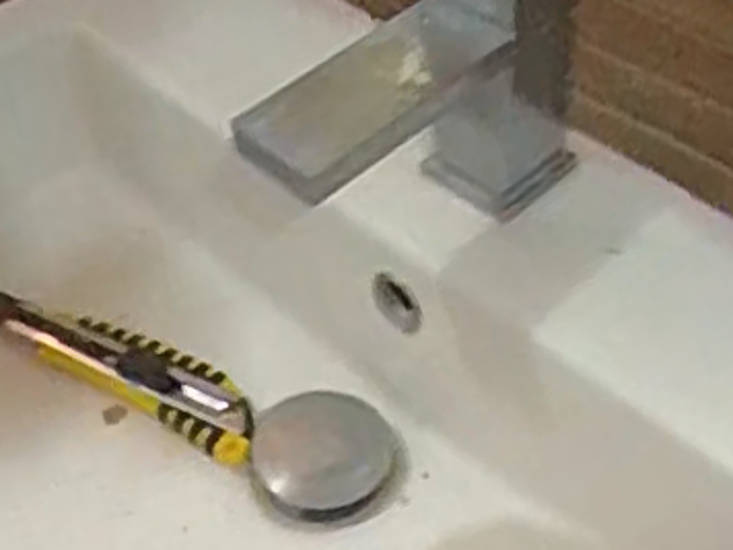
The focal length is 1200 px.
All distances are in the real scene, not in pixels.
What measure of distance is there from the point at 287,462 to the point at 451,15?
0.737ft

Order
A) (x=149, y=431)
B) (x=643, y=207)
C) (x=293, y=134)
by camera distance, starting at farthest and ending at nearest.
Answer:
(x=149, y=431) → (x=643, y=207) → (x=293, y=134)

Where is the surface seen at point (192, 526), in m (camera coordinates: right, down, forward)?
(-0.078, 0.113, 0.544)

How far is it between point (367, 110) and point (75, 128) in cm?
28.8

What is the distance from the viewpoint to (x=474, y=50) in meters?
0.445

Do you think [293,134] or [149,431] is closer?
[293,134]

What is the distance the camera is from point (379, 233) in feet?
1.765

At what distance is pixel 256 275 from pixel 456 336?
0.107 meters

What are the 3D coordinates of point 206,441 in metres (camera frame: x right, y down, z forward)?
(-0.075, 0.078, 0.568)

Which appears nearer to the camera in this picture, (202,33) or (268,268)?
(268,268)

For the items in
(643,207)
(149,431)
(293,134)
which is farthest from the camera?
(149,431)

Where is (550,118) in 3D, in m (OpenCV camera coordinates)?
(0.083, -0.071, 0.539)

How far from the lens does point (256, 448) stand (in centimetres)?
56.5

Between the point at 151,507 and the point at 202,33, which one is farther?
the point at 202,33

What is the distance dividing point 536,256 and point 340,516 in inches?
5.88

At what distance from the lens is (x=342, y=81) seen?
1.440ft

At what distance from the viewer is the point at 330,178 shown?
1.366 ft

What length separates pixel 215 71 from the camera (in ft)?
2.193

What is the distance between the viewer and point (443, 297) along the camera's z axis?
0.525 meters

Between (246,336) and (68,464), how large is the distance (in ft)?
0.339

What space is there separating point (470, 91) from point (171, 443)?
229 mm

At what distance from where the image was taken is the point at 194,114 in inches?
26.62

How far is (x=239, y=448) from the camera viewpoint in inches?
22.16
